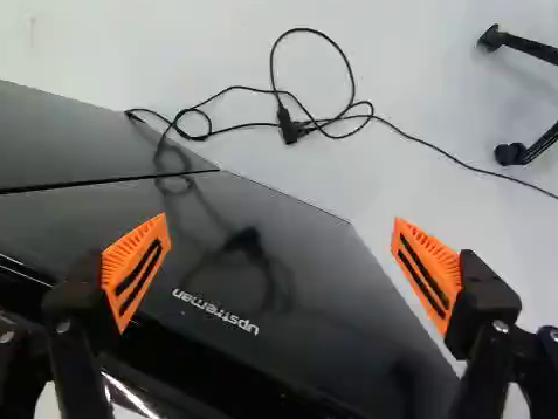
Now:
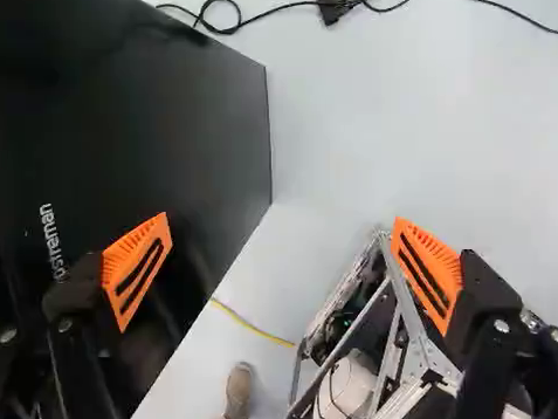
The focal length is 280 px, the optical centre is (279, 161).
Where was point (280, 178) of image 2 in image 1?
hidden
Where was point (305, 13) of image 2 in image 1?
[269, 132]
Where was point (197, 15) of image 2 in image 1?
[170, 122]
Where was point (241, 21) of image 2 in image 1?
[211, 131]
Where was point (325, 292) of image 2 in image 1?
hidden
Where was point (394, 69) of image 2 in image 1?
[344, 187]
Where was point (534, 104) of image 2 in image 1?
[460, 228]
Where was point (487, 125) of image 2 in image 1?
hidden
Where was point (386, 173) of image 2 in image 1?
hidden
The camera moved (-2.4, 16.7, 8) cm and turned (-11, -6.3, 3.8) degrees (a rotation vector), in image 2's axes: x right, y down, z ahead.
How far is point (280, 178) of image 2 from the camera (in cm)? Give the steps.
Match in image 1: hidden, so can't triangulate
Depth ≈ 96.1 cm
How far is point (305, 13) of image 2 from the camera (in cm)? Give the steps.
Match in image 1: (269, 132)
Lens distortion: small
With the camera's turn undone = (269, 132) rotated by (11, 6.3, -3.8) degrees = (296, 75)
Parallax in y = 75 − 13 = 62 px
Pixels from centre = 75 − 161 = -86 px
Depth = (focal length × move down − pixels from centre × move ahead) / parallax = (280 × 16.7 − (-86) × 8) / 62 = (4676 − (-688)) / 62 = 5364 / 62 = 86.5 cm
